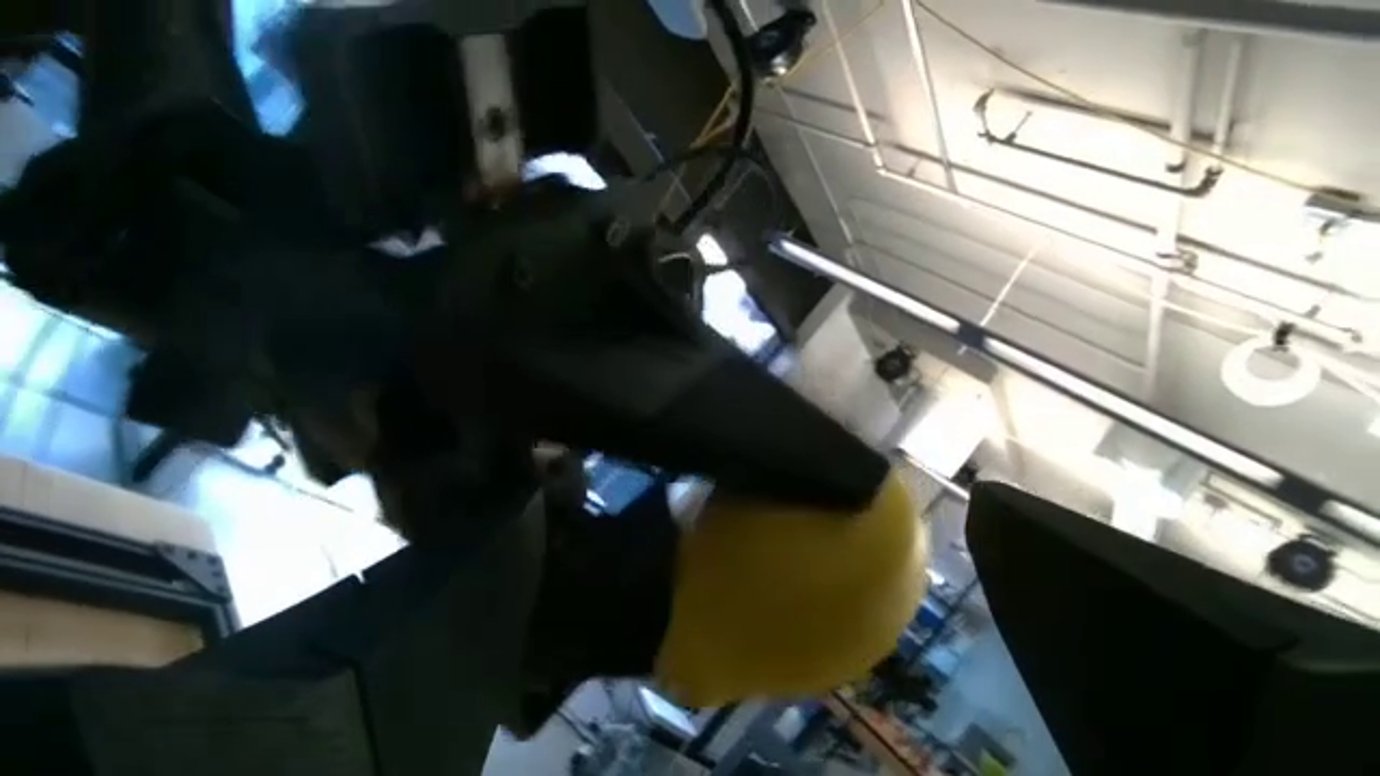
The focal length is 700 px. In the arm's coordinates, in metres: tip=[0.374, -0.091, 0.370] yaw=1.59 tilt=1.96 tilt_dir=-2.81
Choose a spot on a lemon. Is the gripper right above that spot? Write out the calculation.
Lemon: pixel (790, 583)
Going straight down, the gripper lands at: (770, 505)
Offset right in the image ≈ 0.010 m
Offset up in the image ≈ 0.000 m
Image right, in the arm's axes = (cos(yaw), sin(yaw)) = (cos(1.59), sin(1.59)) = (-0.019, 1.000)
Image up, in the arm's axes = (-sin(yaw), cos(yaw)) = (-1.000, -0.019)
Move = offset right × image right + offset up × image up = 0.010 × (-0.019, 1.000) + 0.000 × (-1.000, -0.019) = (0.000, 0.010) m
Target = tip + move = (0.374, -0.091) + (0.000, 0.010) = (0.374, -0.081) m
Distance to move = √(0.000² + 0.010²) = 0.010 m
Lined up (within 0.02 m)? 0.010 < 0.02, so yes
